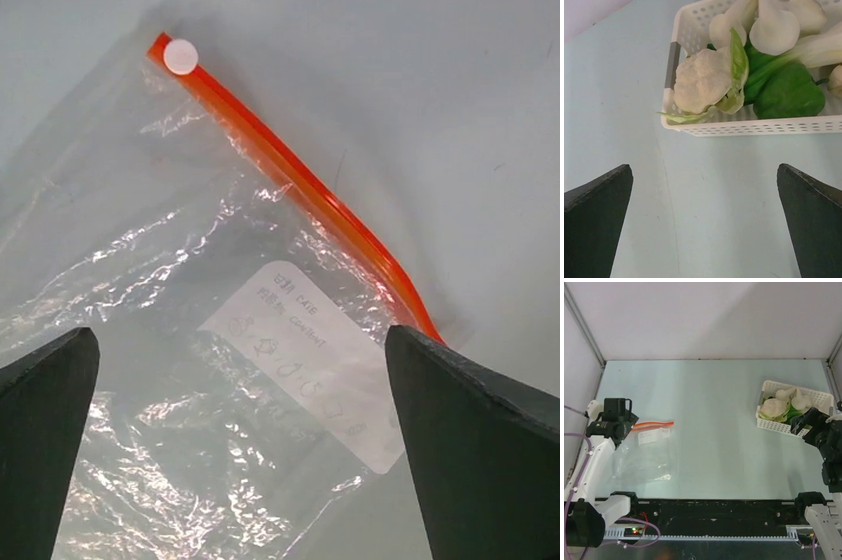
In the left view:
how far do I still have to push forward to be even with the white paper label at column 307, row 358
[inches] Reply in plain English.
The white paper label at column 307, row 358 is 3.1 in ahead.
Left of the end effector or right of it, where's the white paper label at column 307, row 358? Reply in plain English.
The white paper label at column 307, row 358? right.
